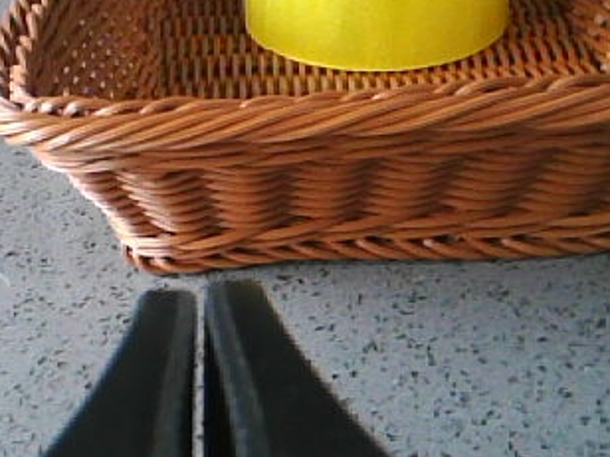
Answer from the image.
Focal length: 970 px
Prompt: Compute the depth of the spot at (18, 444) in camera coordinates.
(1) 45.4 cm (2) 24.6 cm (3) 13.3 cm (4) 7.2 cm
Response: (2) 24.6 cm

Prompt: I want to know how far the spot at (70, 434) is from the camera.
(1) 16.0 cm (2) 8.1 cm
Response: (2) 8.1 cm

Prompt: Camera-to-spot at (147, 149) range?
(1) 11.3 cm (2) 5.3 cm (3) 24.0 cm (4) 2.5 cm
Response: (3) 24.0 cm

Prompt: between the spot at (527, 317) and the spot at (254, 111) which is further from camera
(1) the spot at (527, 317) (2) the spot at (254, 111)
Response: (1) the spot at (527, 317)

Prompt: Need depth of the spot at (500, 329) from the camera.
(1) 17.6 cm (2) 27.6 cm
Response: (2) 27.6 cm

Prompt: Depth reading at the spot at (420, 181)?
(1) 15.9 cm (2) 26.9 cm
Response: (2) 26.9 cm

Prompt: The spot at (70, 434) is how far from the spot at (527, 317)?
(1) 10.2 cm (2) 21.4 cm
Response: (2) 21.4 cm

